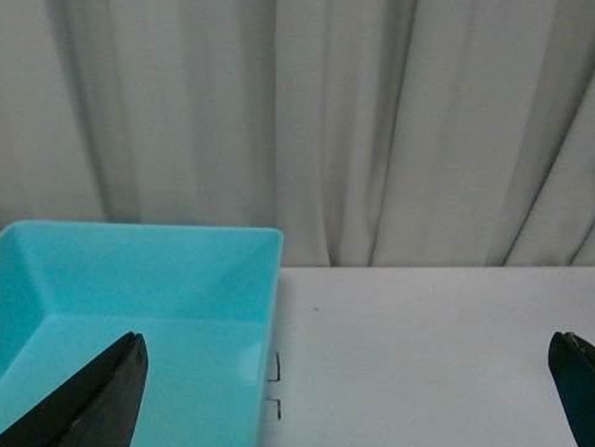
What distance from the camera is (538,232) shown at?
1.778ft

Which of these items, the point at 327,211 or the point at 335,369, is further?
the point at 327,211

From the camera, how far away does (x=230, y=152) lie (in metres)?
0.480

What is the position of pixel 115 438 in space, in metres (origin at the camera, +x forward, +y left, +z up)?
(0.086, 0.032, -0.037)

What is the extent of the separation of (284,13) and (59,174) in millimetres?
260

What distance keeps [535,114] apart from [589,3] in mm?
99

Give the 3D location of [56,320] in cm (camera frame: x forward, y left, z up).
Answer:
(48.2, 23.3, -9.3)

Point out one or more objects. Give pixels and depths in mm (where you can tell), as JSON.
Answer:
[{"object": "turquoise rectangular plastic bin", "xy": [209, 251]}, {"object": "pale grey pleated curtain", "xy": [372, 86], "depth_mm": 450}]

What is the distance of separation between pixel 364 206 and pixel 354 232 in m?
0.034

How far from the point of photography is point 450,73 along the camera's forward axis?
1.420 ft

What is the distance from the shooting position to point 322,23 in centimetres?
40.4

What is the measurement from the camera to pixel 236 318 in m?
0.482

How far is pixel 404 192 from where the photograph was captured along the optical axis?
0.506 m

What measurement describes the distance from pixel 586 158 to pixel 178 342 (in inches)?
16.76

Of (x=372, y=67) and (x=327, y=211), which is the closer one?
(x=372, y=67)

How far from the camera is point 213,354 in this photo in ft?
1.466

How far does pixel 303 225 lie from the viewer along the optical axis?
52.1 centimetres
